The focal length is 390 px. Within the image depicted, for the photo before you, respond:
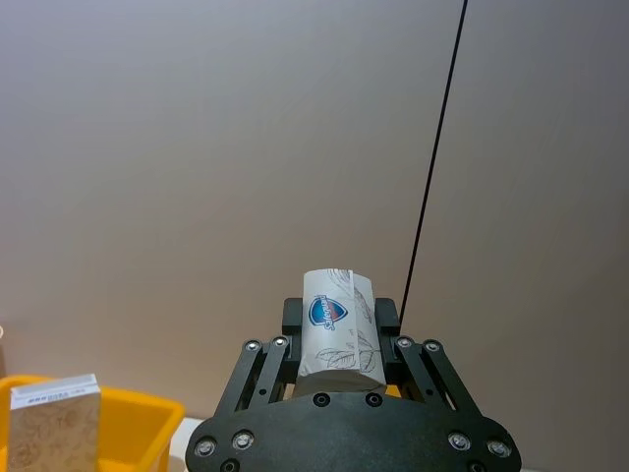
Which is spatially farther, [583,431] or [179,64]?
[583,431]

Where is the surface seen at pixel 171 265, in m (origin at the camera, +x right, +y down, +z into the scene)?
(-0.167, 0.035, 0.445)

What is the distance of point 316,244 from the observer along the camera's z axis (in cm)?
44.1

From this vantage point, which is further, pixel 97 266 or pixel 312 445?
pixel 97 266

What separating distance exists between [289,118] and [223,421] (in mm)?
354

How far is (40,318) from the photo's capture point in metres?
0.46

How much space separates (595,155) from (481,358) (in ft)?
0.86

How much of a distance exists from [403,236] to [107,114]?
0.35m

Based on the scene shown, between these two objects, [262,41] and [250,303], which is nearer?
[262,41]

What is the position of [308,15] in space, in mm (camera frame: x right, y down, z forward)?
(-8, -231, 401)

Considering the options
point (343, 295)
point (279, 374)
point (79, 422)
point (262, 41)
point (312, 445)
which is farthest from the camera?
point (262, 41)

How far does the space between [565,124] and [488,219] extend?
130mm

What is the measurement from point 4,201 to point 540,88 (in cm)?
60.6

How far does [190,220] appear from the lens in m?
0.44

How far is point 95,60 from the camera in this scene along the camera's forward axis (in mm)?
409

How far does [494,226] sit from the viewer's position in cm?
43.5

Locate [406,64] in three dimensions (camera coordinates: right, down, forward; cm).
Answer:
(9.6, -18.2, 40.8)

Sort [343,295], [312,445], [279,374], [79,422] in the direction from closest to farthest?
1. [312,445]
2. [279,374]
3. [343,295]
4. [79,422]

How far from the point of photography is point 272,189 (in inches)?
16.98

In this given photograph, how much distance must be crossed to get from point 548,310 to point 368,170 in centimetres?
27.0

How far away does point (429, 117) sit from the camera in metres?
0.42

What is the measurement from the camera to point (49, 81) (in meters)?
0.41

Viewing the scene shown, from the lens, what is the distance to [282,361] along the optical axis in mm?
143
